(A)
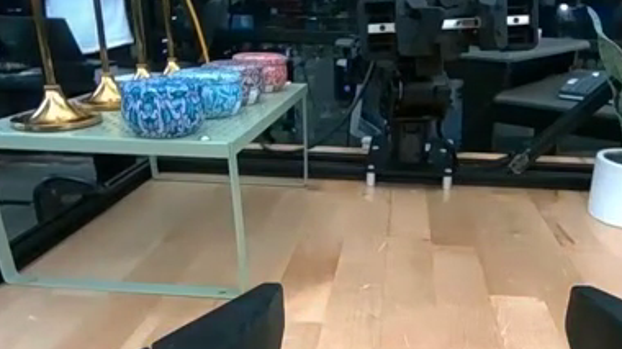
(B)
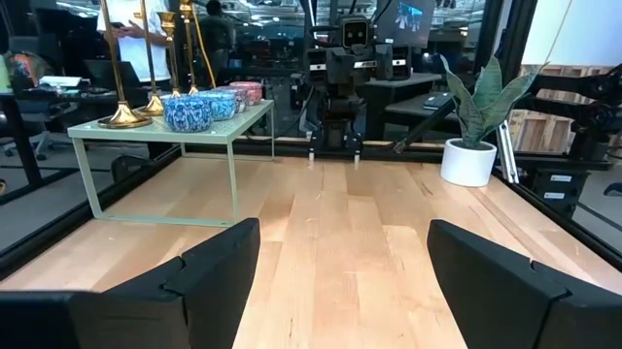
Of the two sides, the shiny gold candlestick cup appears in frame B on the left.
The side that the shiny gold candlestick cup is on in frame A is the left.
